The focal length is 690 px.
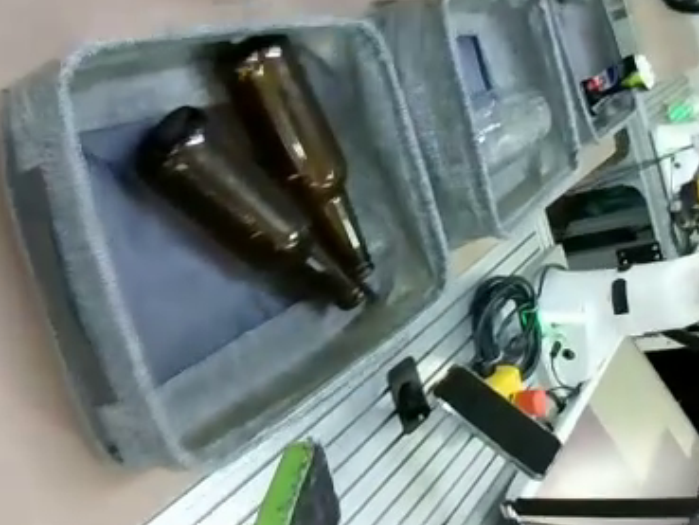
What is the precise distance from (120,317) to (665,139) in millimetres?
2065

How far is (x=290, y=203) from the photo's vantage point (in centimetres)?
44.9

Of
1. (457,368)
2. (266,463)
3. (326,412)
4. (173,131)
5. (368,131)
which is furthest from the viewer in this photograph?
(457,368)

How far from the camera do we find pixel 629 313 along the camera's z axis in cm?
99.3

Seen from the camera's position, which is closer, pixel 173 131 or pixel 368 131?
pixel 173 131

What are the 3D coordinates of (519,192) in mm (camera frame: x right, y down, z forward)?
(180, -74, 709)

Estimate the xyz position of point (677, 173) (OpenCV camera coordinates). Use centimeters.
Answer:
(104.5, -28.7, 201.3)

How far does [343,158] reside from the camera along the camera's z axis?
1.614 ft

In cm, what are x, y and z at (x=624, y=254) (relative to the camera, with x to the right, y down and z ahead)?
(89.0, -2.4, 210.8)

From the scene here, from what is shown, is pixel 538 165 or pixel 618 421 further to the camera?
pixel 618 421

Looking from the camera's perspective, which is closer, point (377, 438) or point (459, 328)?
point (377, 438)

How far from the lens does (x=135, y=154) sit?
410 millimetres

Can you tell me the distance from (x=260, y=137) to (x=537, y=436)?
1.617ft

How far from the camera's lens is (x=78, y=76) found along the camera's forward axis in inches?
13.87

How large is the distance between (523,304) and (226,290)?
0.665 m

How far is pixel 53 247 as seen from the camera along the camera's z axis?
0.332 m

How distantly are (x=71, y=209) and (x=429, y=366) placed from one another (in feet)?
2.079

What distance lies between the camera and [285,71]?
17.75 inches

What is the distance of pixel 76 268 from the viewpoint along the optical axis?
1.042 feet

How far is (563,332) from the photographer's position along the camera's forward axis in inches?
41.45

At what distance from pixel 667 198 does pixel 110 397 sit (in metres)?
2.037

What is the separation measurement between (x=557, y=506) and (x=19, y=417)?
2.043 ft

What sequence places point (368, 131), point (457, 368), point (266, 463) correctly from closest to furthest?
point (368, 131) < point (266, 463) < point (457, 368)
